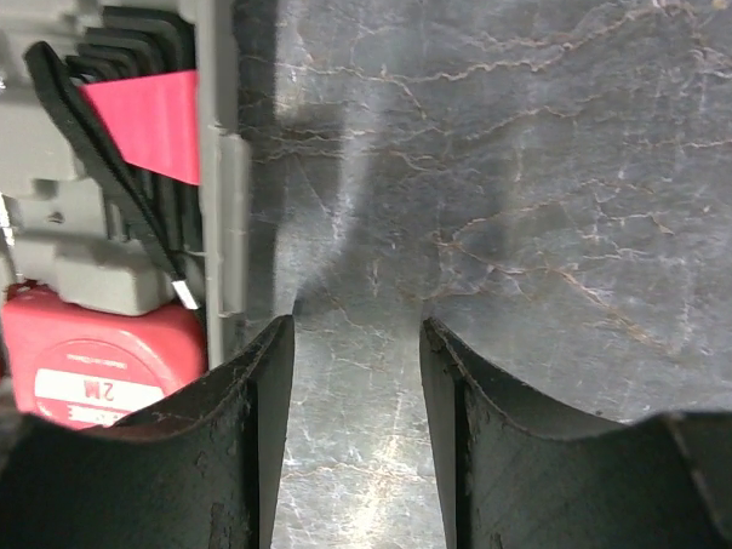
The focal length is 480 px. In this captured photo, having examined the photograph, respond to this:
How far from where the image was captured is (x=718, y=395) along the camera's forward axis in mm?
152

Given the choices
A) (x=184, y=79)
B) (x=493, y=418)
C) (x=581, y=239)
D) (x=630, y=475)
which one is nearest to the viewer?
(x=630, y=475)

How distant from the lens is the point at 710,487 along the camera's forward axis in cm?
3.2

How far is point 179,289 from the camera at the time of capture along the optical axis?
136mm

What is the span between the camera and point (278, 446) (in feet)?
0.379

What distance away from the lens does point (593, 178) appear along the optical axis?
0.131 m

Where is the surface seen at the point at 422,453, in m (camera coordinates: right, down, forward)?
(0.021, 0.065, 0.173)

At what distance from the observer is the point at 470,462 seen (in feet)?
0.267

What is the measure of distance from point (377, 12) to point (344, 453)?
146mm

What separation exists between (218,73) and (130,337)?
7.8cm

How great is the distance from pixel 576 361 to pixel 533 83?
0.087 metres

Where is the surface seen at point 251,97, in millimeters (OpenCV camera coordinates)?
(-32, -49, 132)

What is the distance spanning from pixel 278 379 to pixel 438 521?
0.111 m

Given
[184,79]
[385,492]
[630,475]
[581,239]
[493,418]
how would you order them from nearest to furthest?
1. [630,475]
2. [493,418]
3. [184,79]
4. [581,239]
5. [385,492]

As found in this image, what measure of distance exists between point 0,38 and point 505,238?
15.0cm

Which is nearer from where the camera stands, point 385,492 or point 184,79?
point 184,79

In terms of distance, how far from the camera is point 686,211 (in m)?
0.132

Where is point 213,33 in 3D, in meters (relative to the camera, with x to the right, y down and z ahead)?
(-0.035, -0.056, 0.109)

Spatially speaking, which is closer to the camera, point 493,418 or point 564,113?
point 493,418

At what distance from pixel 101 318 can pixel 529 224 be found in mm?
127

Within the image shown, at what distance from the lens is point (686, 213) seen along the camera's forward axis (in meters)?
0.132

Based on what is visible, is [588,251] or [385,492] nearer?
[588,251]

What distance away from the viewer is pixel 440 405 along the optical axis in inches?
4.29
